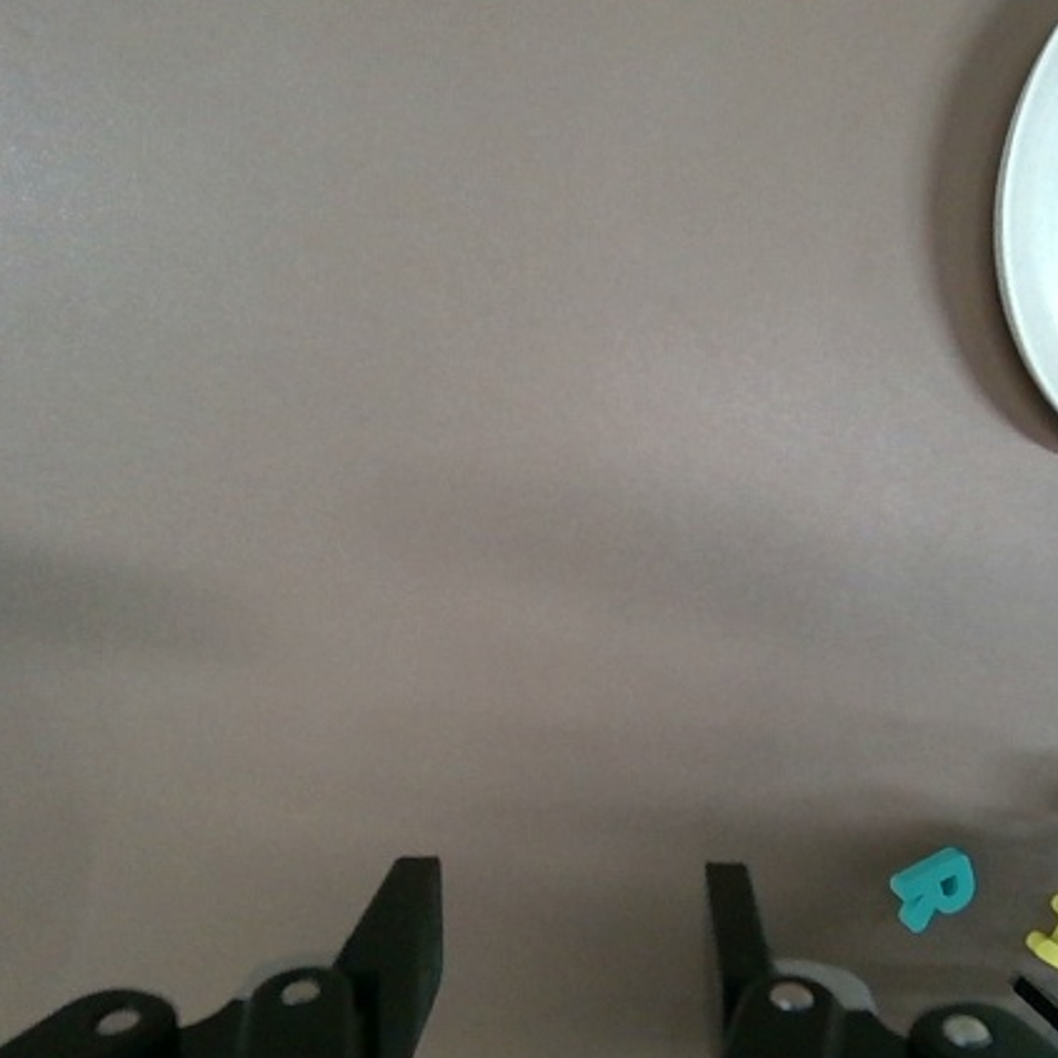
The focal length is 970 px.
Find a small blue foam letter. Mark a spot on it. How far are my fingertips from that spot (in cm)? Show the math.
Where the fingertips would meet: at (569, 942), depth: about 16.4 cm
Small blue foam letter: at (941, 884), depth: about 41.2 cm
Ahead = object depth - fingertip depth = 41.2 - 16.4 = 24.8 cm
Right of the fingertips: about 14.3 cm
Down from the fingertips: about 7.0 cm
Total distance = sqrt(ahead^2 + right^2 + down^2) = sqrt(24.8^2 + 14.3^2 + 7.0^2) = 29.5 cm
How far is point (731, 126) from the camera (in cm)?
32.3
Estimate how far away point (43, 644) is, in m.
0.30
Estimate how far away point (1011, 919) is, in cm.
42.9
